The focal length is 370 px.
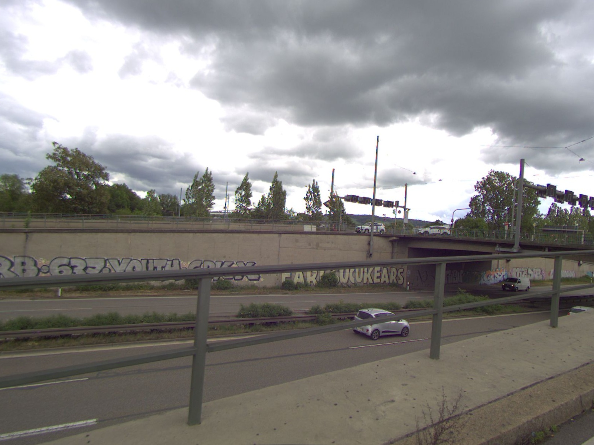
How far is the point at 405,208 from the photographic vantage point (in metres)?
75.5

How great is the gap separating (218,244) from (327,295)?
11.4 metres

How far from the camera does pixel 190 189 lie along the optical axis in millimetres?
51082

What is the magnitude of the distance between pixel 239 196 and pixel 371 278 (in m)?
19.8

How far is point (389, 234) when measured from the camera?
47091 millimetres

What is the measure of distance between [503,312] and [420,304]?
8.44 metres

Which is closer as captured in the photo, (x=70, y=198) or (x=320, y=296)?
(x=320, y=296)

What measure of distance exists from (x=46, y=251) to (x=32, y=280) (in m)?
2.23

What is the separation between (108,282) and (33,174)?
14.7 meters

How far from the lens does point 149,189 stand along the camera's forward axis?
42.3 meters

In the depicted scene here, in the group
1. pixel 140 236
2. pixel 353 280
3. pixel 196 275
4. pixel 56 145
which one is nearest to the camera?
pixel 140 236

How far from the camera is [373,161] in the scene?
150 ft

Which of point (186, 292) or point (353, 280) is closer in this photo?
point (186, 292)

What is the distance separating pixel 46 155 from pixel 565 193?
182 feet

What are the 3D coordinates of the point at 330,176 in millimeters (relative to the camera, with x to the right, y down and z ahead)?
(5959, -7844, 64562)

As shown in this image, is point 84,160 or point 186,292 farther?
point 84,160

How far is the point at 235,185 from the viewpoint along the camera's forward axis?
4816 centimetres

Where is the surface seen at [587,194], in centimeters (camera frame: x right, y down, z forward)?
(3493, -320, 4485)

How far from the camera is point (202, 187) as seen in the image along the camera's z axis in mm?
45076

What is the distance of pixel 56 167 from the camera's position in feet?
116

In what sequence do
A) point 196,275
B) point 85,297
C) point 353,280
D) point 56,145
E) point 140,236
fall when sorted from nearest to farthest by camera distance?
point 85,297 → point 140,236 → point 196,275 → point 56,145 → point 353,280

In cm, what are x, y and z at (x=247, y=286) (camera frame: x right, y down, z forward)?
(-483, 601, 3554)

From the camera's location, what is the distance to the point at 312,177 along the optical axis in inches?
2194
